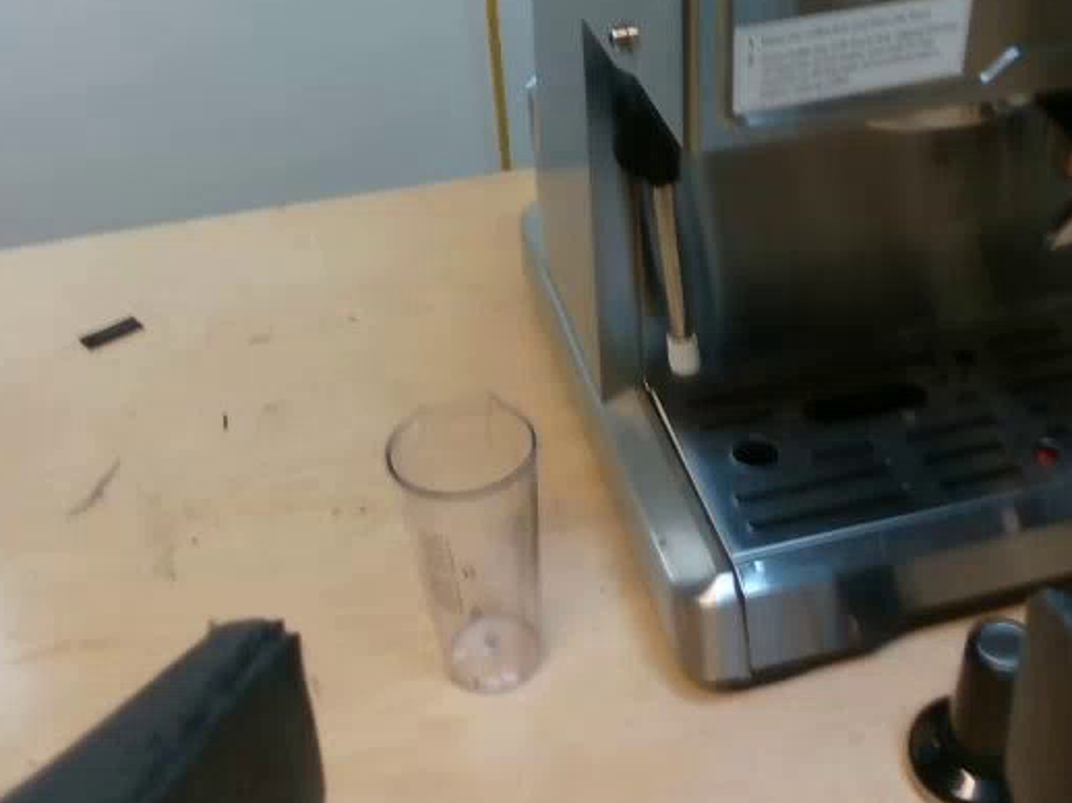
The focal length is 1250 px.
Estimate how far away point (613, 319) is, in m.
0.518
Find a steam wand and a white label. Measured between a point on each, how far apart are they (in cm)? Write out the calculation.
Steam wand: at (669, 280), depth ≈ 48.5 cm
White label: at (849, 52), depth ≈ 34.3 cm
Offset across the image ≈ 6.5 cm
Depth offset = 48.5 − 34.3 = 14.2 cm
Total distance = √(offset across the image² + depth offset²) = √(6.5² + 14.2²) = 15.6 cm
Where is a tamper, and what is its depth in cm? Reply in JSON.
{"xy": [969, 723], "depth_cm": 42.5}
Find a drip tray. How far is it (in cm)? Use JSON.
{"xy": [948, 445], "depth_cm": 50.4}
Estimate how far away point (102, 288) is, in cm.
71.1
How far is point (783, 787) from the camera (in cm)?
45.2
